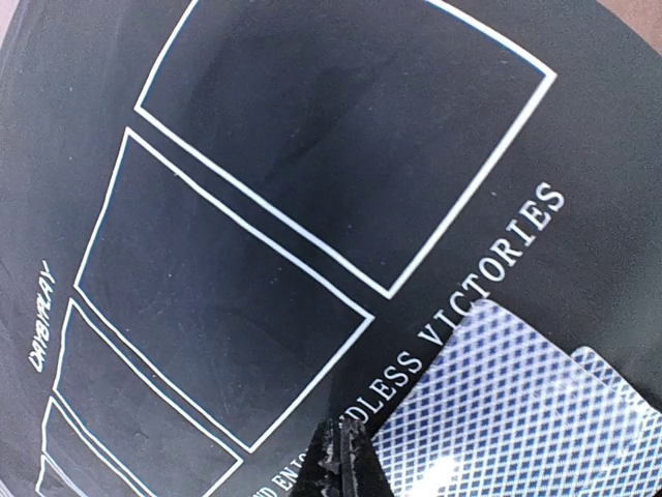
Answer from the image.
(1) Find the depth of point (336,272). Use inches.
Solution: 3.6 inches
(2) How far away from the viewer does point (122,144) sit? Use inches.
Solution: 4.0 inches
(3) Which one's further back, point (317,450) or point (64,316)?
Solution: Point (64,316)
(4) Is distance camera to point (209,245) smaller than 7 inches?
Solution: Yes
